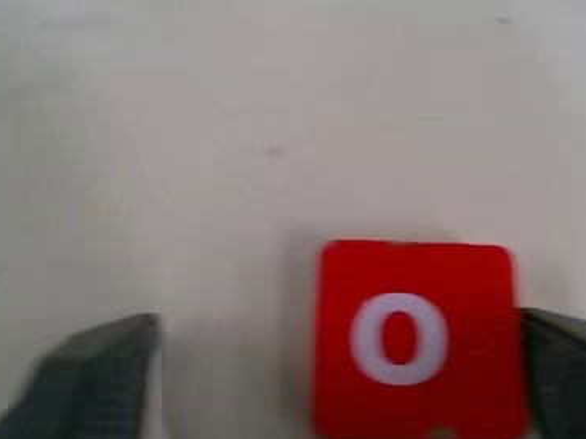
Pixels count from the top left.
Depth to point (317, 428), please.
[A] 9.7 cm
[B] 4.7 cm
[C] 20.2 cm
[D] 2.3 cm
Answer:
[A] 9.7 cm
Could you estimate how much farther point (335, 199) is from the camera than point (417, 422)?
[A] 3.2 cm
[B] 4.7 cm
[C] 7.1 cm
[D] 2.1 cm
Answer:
[A] 3.2 cm
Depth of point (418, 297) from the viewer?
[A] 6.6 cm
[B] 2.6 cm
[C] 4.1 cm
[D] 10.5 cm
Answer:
[D] 10.5 cm
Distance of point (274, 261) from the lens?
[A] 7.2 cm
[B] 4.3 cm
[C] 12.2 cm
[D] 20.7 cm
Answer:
[C] 12.2 cm
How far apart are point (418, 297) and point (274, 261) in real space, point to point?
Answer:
3.0 cm
